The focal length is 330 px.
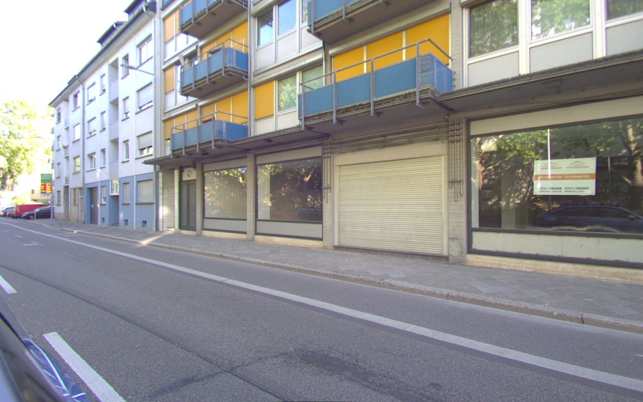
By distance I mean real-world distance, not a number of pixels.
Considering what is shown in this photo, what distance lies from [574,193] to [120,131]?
989 inches

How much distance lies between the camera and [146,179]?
19916 mm

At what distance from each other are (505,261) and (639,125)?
12.2 ft

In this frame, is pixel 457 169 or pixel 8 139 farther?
pixel 8 139

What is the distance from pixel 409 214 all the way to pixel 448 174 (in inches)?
56.0

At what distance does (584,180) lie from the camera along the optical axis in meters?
6.46

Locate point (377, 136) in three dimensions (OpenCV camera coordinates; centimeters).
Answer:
(173, -173, 945)

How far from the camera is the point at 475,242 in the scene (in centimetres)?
773

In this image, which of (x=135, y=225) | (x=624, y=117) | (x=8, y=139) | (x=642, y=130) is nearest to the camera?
(x=624, y=117)

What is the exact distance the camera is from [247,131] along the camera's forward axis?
1326 centimetres

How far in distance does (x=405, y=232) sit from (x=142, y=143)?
17926mm

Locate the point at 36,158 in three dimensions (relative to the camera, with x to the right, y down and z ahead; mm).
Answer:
(-62445, -9014, 74486)

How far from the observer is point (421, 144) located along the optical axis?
338 inches

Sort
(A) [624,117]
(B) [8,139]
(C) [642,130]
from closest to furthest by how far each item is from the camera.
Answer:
(A) [624,117] → (C) [642,130] → (B) [8,139]

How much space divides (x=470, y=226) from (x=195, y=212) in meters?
12.7

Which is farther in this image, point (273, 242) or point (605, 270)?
point (273, 242)

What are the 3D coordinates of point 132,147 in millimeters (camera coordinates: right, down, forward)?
(-11725, -3241, 21321)

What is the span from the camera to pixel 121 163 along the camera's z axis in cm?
2264

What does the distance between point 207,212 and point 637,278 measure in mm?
14835

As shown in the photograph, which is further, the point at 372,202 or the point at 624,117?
the point at 372,202

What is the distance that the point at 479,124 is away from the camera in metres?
7.71

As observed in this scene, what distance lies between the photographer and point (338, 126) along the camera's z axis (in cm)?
941

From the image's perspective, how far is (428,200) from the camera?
848cm
